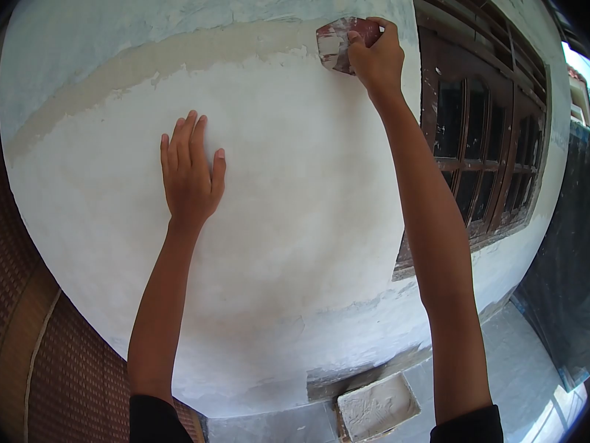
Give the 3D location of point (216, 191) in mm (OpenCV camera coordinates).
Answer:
(-115, -44, 316)

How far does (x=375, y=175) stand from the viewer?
1.321 feet

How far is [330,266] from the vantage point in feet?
1.59

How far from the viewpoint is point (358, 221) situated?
0.44m

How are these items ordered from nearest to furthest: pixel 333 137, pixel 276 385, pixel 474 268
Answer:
pixel 333 137 → pixel 474 268 → pixel 276 385

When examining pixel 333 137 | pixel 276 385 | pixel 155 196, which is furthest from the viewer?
pixel 276 385

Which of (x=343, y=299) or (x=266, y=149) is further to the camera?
(x=343, y=299)

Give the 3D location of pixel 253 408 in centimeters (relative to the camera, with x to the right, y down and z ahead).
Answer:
(-22.8, 109.5, 97.9)

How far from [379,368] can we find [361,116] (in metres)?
1.25

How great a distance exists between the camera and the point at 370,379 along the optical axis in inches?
42.28

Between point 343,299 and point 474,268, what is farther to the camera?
point 474,268

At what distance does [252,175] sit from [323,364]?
0.79m

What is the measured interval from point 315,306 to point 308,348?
0.772 feet

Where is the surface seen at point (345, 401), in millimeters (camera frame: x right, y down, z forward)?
(258, 869, 821)

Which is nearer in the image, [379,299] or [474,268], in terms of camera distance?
[379,299]

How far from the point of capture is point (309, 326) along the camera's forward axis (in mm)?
585

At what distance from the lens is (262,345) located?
591 mm

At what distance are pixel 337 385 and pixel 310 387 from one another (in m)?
0.20

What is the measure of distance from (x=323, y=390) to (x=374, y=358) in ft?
1.24

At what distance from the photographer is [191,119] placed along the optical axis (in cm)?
26.7

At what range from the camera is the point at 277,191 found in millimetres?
374

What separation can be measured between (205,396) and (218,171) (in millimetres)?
1084

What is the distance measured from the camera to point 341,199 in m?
0.41
